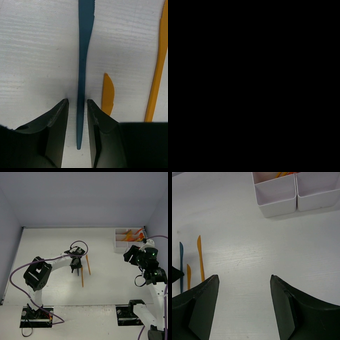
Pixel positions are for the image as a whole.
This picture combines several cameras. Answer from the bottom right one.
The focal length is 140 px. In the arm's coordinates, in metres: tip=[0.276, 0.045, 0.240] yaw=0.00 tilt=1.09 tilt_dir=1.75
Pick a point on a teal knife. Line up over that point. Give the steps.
Teal knife: pixel (181, 266)
Spot straight below the gripper: (275, 283)
Gap right in the picture ≈ -0.315 m
Gap up in the picture ≈ 0.064 m
Picture right, in the arm's axes = (cos(yaw), sin(yaw)) = (cos(0.00), sin(0.00)) = (1.000, 0.000)
Picture up, in the arm's axes = (-sin(yaw), cos(yaw)) = (0.000, 1.000)
Move = gap right × picture right + gap up × picture up = -0.315 × (1.000, 0.000) + 0.064 × (0.000, 1.000) = (-0.315, 0.064) m
Target = tip + move = (0.276, 0.045) + (-0.315, 0.064) = (-0.039, 0.109) m
Length of the move = √((-0.315)² + 0.064²) = 0.321 m
Lined up before the move (within 0.02 m)? 0.321 ≥ 0.02, so no
